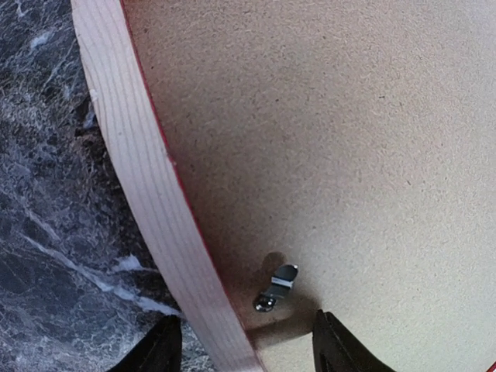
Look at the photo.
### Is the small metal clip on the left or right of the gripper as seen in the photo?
Right.

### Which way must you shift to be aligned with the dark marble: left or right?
Left.

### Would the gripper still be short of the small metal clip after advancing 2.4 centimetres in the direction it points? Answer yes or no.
No.

